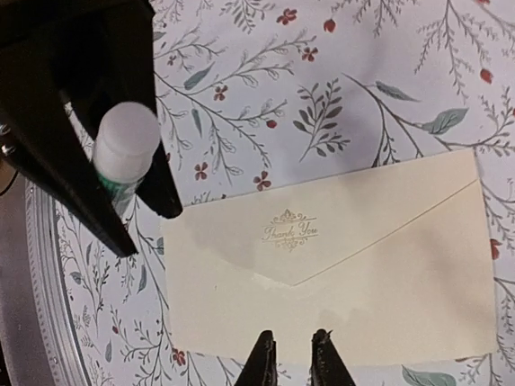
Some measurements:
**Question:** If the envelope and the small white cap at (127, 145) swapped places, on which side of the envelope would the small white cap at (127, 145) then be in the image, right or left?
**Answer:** right

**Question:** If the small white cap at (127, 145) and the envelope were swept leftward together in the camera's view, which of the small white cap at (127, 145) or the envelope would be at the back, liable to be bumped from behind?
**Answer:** the envelope

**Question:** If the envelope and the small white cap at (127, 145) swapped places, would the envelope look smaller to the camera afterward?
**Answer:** no

